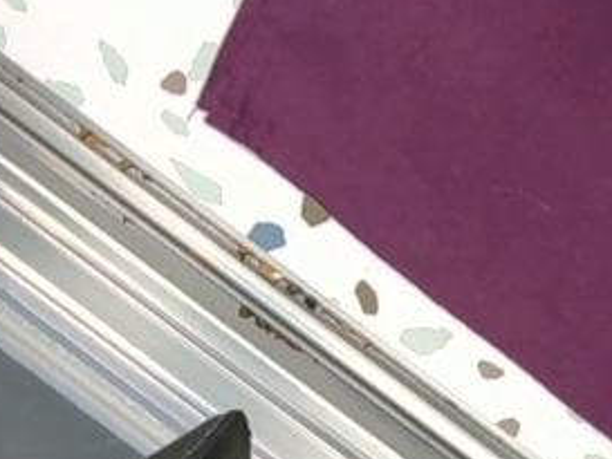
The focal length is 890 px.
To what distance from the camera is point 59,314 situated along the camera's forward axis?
38.8 centimetres

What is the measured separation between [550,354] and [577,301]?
0.076ft

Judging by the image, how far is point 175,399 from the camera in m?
0.378

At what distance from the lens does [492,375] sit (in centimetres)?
30.6

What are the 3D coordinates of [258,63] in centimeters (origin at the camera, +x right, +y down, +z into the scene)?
(-1.4, -5.3, 29.7)

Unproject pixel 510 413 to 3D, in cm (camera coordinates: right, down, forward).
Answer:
(7.4, 6.6, 30.9)

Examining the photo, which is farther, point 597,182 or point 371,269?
point 371,269

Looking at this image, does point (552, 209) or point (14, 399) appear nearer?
point (552, 209)

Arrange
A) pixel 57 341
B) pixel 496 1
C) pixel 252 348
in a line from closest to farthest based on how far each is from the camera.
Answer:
pixel 496 1, pixel 252 348, pixel 57 341

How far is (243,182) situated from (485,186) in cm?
9.1

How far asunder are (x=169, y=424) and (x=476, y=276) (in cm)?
16.3

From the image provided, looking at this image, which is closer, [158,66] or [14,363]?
[158,66]

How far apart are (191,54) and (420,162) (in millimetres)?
88

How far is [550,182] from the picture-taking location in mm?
267

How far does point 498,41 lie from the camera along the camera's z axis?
0.850 ft

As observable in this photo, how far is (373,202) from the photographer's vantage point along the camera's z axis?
0.298m

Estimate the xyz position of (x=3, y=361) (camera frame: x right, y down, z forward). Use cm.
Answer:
(-13.4, 6.0, 41.5)

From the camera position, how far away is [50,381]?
0.405 metres

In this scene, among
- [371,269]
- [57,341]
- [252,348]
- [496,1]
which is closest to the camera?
[496,1]

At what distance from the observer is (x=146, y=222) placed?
352mm

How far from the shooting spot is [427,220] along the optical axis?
291 mm

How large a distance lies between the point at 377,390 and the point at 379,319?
0.032 metres

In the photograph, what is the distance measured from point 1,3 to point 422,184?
16.8 cm
